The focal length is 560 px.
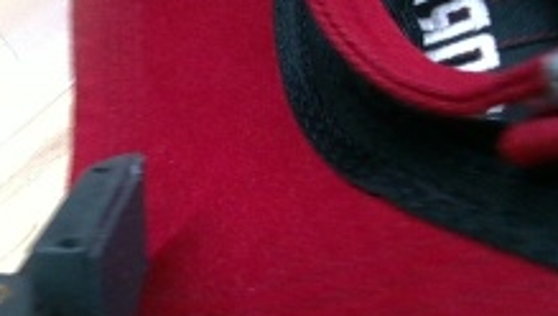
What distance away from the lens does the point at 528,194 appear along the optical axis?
0.096m

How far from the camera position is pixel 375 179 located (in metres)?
0.121

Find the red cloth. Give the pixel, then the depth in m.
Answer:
(322, 307), 0.092 m

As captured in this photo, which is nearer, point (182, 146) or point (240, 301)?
point (240, 301)

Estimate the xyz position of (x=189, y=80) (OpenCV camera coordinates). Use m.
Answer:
(-0.025, -0.021, 0.150)

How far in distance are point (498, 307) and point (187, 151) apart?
0.083 m

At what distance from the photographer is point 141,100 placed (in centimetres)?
15.2

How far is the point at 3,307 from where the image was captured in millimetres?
57

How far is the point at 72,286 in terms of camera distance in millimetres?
66

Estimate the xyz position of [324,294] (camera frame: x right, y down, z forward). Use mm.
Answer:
(7, 23, 94)

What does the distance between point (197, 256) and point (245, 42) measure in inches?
2.55

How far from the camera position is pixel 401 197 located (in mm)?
114

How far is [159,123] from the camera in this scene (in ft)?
0.479

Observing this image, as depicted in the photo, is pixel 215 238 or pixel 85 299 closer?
pixel 85 299

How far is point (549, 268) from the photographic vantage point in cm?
8.7

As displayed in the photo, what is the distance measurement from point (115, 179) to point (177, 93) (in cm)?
7.0

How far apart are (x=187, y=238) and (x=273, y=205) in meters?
0.021
